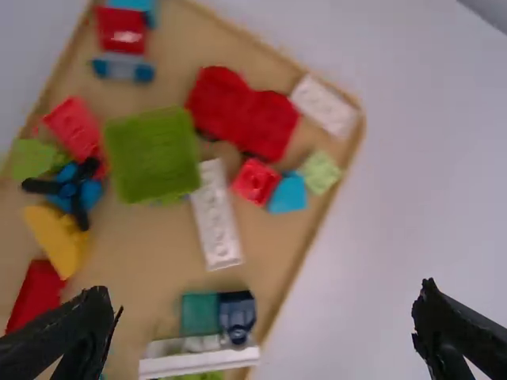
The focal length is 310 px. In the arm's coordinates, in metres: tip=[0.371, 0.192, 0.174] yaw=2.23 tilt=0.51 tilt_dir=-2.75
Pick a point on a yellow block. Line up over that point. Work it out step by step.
Yellow block: pixel (59, 235)
Spot straight below the gripper: (231, 238)
Offset right in the picture ≈ -0.135 m
Offset up in the picture ≈ 0.007 m
Picture right, in the arm's axes = (cos(yaw), sin(yaw)) = (cos(2.23), sin(2.23)) = (-0.612, 0.790)
Picture up, in the arm's axes = (-sin(yaw), cos(yaw)) = (-0.790, -0.612)
Move = offset right × picture right + offset up × picture up = -0.135 × (-0.612, 0.790) + 0.007 × (-0.790, -0.612) = (0.077, -0.111) m
New position = tip + move = (0.371, 0.192) + (0.077, -0.111) = (0.448, 0.081) m
Length of the move = √(0.077² + (-0.111)²) = 0.135 m
Already lined up (within 0.02 m)? 0.135 ≥ 0.02, so no
